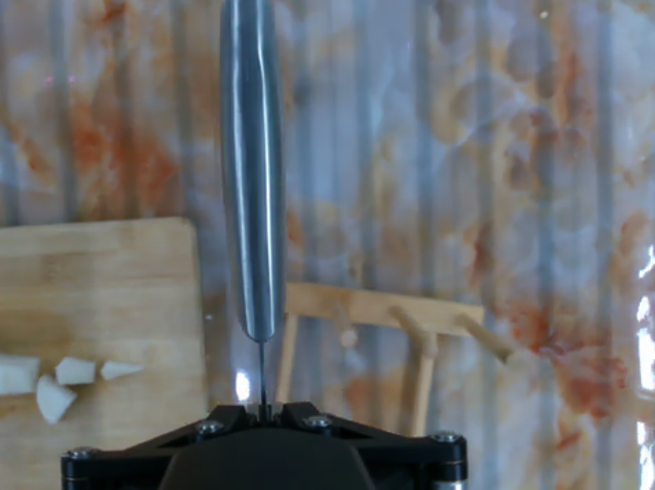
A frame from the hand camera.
- For my lab report, what is the width of the white radish at pixel (57, 395)?
- About 0.9 inches, judging by the image.
- Need depth of the grey handle at pixel (250, 61) from the camera.
- I'd estimate 6.3 inches.
